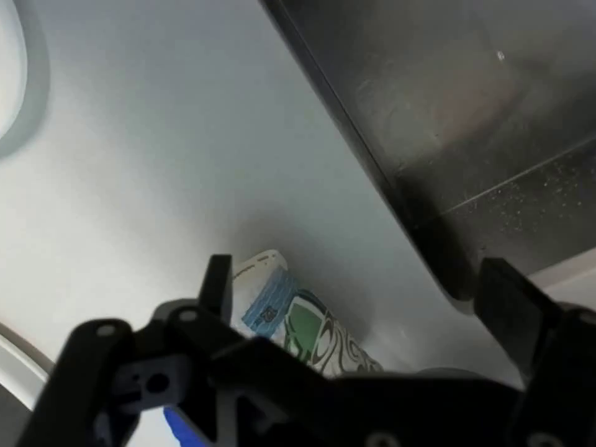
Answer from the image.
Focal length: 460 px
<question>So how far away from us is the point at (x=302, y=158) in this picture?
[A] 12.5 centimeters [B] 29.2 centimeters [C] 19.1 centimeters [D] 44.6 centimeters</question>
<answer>B</answer>
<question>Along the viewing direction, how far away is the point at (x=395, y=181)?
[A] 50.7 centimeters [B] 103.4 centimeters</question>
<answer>A</answer>
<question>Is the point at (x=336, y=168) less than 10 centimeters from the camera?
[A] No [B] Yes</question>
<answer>A</answer>
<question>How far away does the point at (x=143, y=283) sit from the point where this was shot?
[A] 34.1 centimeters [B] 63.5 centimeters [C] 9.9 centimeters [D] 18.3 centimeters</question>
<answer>A</answer>
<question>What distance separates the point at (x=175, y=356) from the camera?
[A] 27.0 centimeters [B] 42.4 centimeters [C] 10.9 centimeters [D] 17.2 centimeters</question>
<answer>C</answer>
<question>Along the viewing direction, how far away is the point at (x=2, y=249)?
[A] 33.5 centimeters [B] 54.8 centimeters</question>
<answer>A</answer>
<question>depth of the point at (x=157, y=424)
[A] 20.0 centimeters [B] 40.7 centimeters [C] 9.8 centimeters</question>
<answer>B</answer>
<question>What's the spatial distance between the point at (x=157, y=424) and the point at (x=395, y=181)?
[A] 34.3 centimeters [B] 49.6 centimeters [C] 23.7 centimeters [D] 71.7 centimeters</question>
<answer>A</answer>
